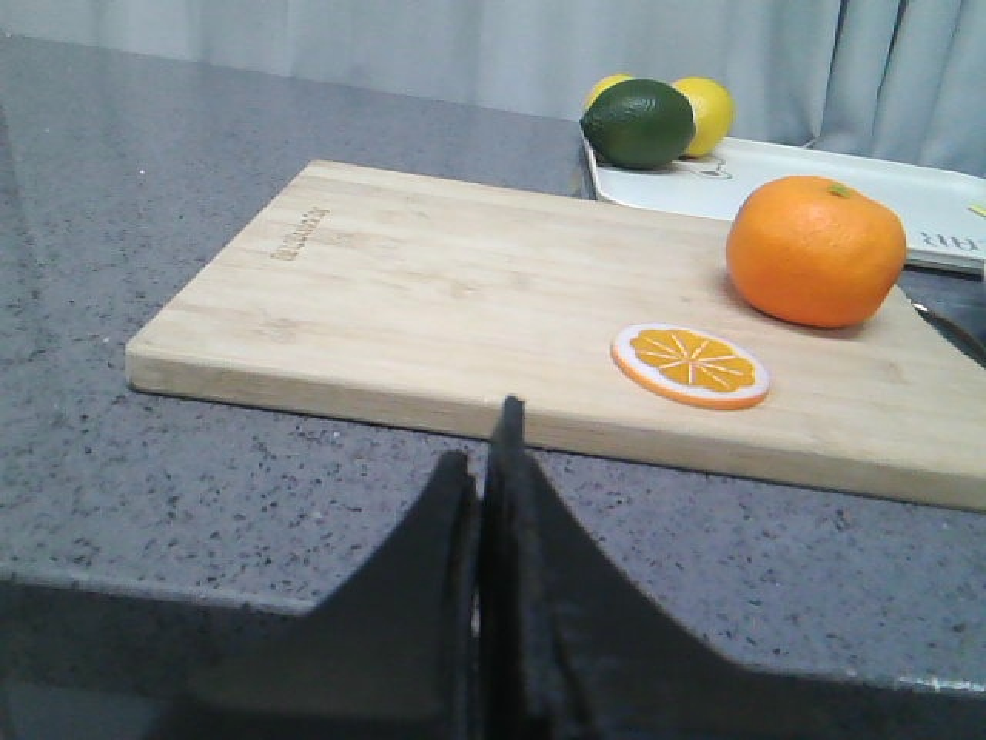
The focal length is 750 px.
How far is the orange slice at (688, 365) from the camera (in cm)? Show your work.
Physical span ~ 5.7 cm
Endpoints: (614, 343), (767, 389)
Apparent span = sqrt((767 - 614)**2 + (389 - 343)**2) = 160 px
Depth = focal length * physical span / apparent span = 750 * 5.7 / 160 = 26.7 cm
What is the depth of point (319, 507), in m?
0.216
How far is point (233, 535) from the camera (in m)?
0.203
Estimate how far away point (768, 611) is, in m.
0.205
